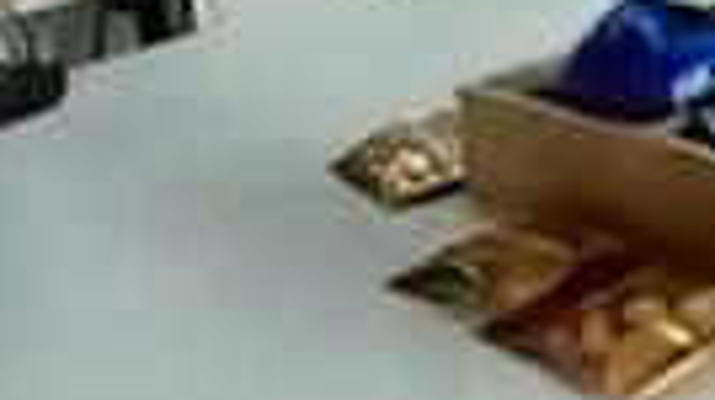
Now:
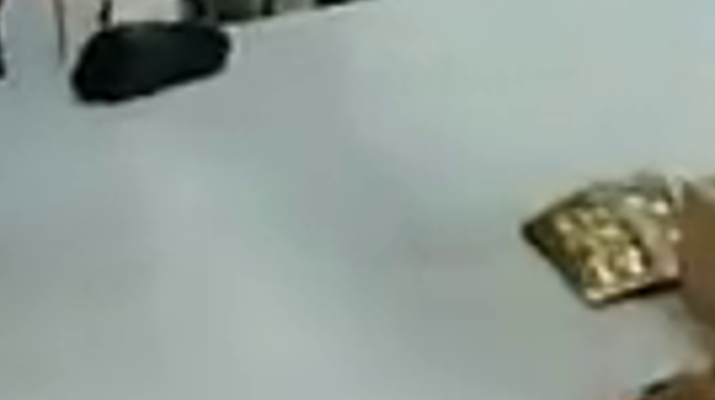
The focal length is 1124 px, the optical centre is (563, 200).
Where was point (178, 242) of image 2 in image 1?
[34, 221]
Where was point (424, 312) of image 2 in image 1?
[249, 233]
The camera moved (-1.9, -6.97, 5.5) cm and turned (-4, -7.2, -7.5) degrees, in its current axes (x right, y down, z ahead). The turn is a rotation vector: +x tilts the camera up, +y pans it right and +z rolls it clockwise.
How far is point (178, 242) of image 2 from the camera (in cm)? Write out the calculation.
Match in image 1: (34, 221)
Lens distortion: too large to triangulate
Estimated depth ≈ 44.7 cm
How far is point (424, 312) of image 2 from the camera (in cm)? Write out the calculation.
Match in image 1: (249, 233)
Lens distortion: too large to triangulate
Estimated depth ≈ 39.3 cm
